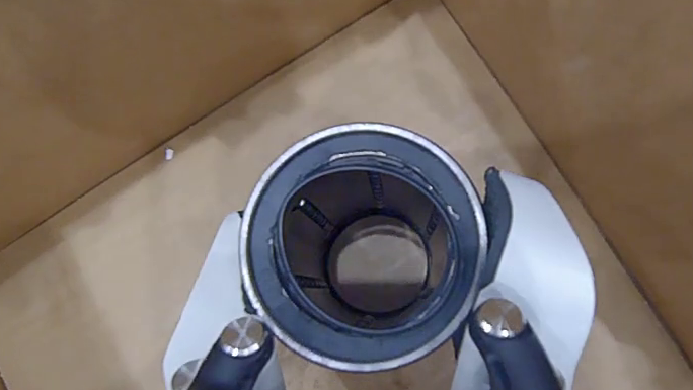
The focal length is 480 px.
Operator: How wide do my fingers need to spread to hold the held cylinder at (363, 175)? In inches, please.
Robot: ~1.9 inches
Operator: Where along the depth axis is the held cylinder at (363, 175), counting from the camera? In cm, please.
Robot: ~10.5 centimetres
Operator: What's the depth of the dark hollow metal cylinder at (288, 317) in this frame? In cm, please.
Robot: ~9.7 centimetres
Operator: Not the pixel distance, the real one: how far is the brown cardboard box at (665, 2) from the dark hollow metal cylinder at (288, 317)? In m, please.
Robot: ~0.089 metres
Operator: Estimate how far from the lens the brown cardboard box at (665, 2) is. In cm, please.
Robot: ~7.7 centimetres
